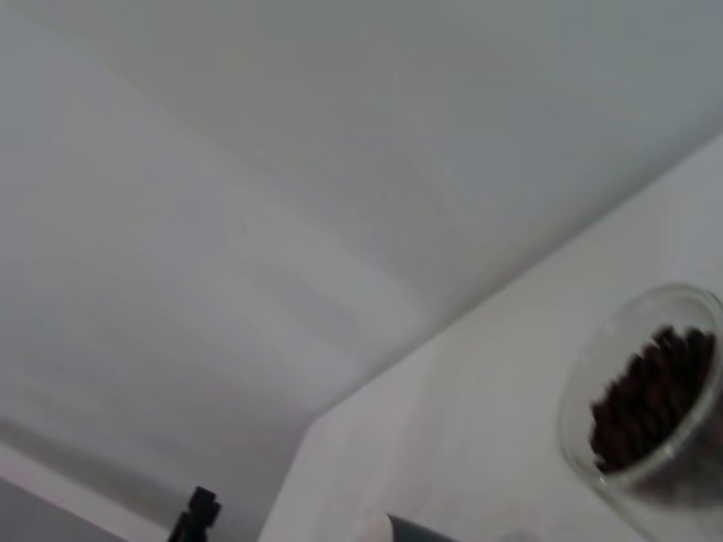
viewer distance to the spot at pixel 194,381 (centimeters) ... 98.7
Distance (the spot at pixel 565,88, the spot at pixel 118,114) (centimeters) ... 39.7
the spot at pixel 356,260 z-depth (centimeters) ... 69.6
